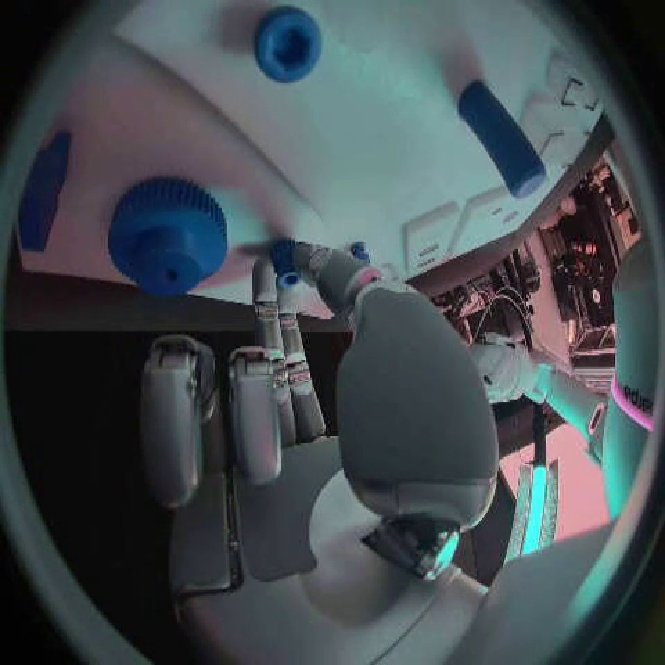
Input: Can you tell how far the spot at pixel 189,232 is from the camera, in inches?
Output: Roughly 2.5 inches.
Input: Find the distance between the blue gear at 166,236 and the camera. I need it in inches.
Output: The depth is 2.2 inches.
